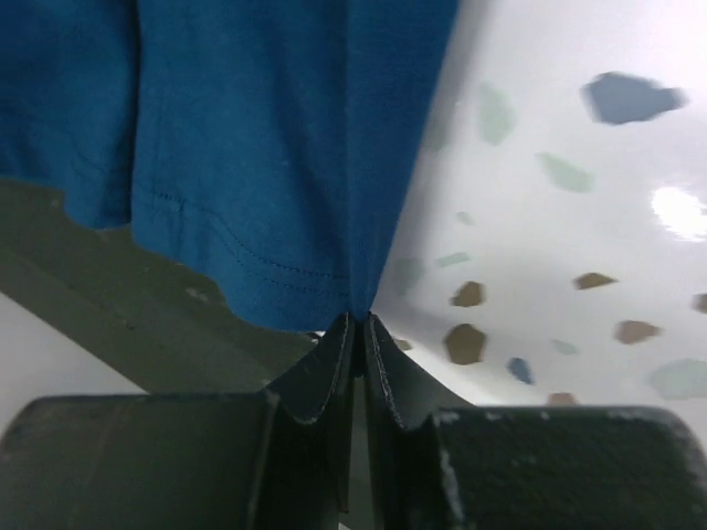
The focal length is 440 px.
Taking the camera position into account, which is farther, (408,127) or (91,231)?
(91,231)

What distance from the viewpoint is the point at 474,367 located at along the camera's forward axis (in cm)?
15.6

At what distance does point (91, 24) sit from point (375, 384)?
0.459 feet

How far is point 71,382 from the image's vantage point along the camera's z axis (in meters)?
0.29

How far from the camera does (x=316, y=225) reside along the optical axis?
136 mm

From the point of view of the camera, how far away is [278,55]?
11.7 cm

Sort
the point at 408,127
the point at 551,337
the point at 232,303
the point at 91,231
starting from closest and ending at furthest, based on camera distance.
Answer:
the point at 408,127 → the point at 551,337 → the point at 232,303 → the point at 91,231

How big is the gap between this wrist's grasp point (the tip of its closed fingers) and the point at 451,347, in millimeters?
35

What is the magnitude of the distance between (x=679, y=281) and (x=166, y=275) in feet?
0.62

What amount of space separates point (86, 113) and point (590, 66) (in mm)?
158

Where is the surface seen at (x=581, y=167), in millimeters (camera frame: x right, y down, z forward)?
(56, -27, 111)

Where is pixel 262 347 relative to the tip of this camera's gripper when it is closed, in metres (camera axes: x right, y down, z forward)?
(-0.043, 0.016, 0.043)

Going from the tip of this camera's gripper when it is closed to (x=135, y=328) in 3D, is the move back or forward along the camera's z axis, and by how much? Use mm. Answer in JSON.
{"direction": "forward", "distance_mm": 73}

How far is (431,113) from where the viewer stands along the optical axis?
0.391ft

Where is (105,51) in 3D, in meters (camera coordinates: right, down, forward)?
(-0.082, -0.070, 0.137)

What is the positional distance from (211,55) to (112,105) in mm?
46

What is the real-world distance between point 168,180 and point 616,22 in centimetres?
13.8

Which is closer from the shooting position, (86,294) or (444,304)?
(444,304)

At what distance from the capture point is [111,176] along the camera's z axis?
0.15 metres

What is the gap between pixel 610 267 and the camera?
0.12 meters

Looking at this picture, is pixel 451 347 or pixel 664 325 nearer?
pixel 664 325

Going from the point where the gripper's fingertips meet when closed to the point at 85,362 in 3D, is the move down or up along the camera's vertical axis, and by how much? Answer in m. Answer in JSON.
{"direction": "down", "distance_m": 0.038}

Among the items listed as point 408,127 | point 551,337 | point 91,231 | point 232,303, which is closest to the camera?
point 408,127

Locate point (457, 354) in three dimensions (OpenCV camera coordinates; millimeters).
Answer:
(34, 30, 157)

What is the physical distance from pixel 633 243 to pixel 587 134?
1.28 inches

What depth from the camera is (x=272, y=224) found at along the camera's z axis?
138 mm

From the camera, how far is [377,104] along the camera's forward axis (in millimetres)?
111
